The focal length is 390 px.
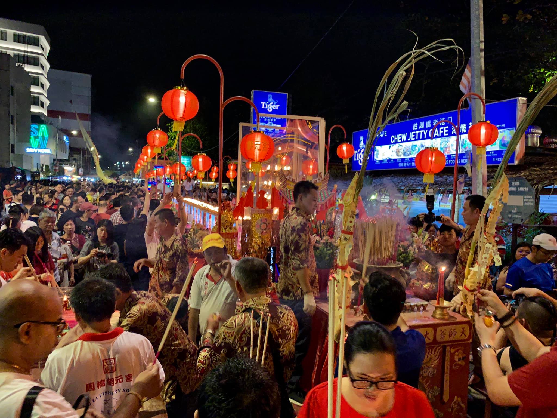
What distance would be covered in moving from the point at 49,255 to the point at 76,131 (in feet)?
209

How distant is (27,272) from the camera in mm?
2943

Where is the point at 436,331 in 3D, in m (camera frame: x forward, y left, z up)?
(3.03, -1.22, -0.94)

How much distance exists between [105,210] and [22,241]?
5.58m

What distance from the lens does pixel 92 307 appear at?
193cm

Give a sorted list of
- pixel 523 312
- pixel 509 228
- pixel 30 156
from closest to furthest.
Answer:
pixel 523 312 → pixel 509 228 → pixel 30 156

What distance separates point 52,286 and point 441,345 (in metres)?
3.45

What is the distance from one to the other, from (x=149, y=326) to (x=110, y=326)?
0.42 m

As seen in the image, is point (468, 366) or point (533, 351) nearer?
point (533, 351)

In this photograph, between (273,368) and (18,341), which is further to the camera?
(273,368)

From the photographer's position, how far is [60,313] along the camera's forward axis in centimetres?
161

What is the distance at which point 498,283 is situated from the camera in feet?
17.3

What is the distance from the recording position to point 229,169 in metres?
18.0

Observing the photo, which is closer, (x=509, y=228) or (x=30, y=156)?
(x=509, y=228)

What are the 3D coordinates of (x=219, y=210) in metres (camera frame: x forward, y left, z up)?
(5.55, 0.83, -0.02)

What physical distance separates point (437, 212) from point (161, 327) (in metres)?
12.2

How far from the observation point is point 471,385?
149 inches

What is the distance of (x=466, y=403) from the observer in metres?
3.29

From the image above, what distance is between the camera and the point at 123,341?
1983 millimetres

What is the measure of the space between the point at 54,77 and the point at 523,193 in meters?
69.2

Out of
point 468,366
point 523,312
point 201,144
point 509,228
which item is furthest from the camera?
point 201,144

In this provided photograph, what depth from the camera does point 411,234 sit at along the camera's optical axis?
5281 mm

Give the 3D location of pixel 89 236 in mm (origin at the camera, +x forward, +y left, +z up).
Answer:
(6777, 3271, -477)
